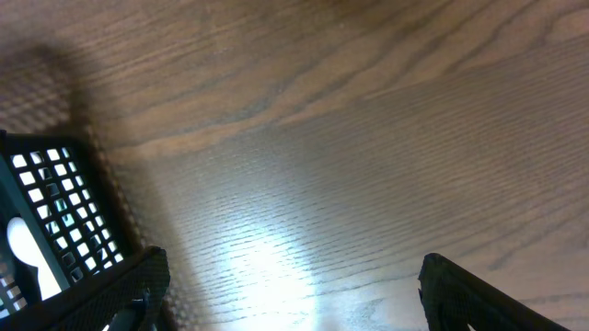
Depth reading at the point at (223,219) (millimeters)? 270 mm.
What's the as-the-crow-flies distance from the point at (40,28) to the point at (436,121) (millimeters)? 337 mm.
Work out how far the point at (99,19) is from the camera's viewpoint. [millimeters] 243 mm.
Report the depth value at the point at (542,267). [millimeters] 264 mm.
